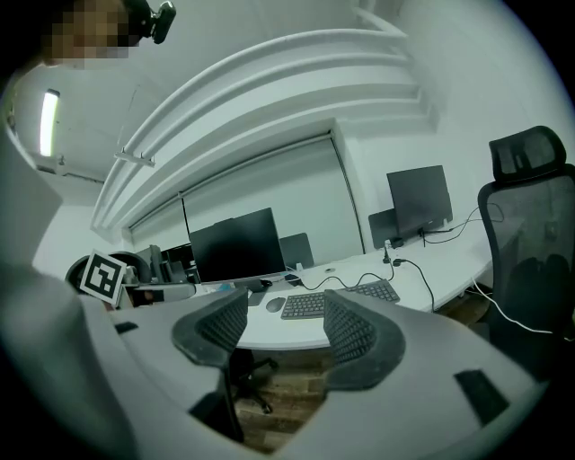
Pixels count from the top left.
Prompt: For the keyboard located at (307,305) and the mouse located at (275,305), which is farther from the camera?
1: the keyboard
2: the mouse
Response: 2: the mouse

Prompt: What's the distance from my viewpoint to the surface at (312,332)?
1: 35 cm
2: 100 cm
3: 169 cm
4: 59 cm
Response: 1: 35 cm

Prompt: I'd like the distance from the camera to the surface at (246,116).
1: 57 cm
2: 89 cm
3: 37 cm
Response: 2: 89 cm

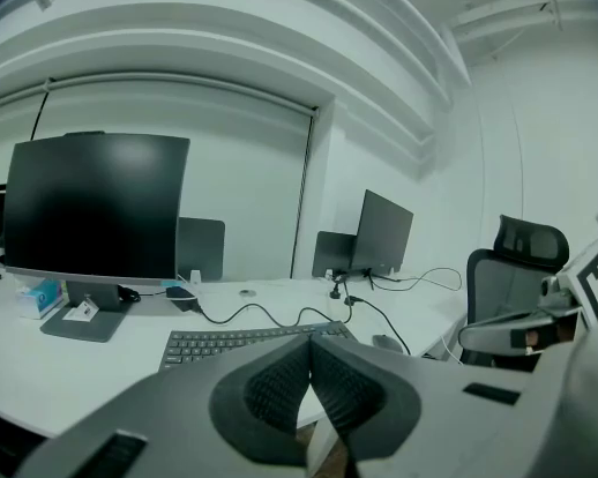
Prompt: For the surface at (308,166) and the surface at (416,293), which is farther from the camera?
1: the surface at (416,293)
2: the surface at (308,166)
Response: 2: the surface at (308,166)

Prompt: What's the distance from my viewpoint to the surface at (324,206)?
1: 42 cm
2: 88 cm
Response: 2: 88 cm

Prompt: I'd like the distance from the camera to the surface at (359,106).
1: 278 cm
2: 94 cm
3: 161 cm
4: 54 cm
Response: 2: 94 cm

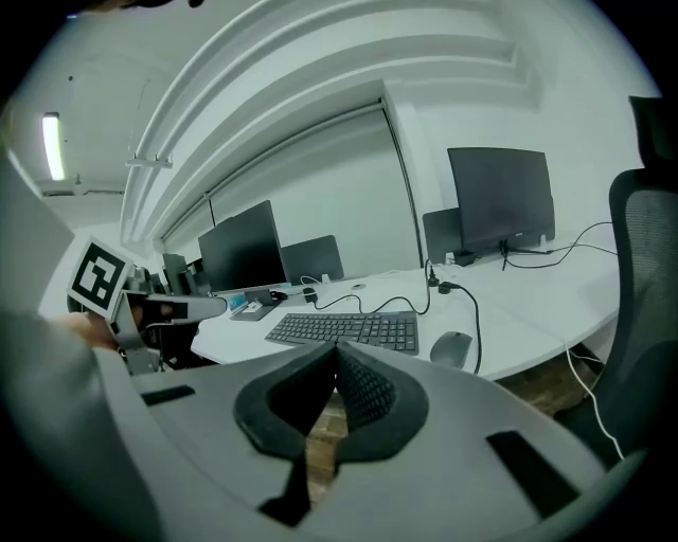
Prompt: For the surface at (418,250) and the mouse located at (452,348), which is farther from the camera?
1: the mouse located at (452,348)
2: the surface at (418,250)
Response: 2: the surface at (418,250)

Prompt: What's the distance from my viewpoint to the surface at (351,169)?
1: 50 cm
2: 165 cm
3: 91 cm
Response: 3: 91 cm

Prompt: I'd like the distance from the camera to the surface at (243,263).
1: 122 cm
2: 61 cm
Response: 2: 61 cm

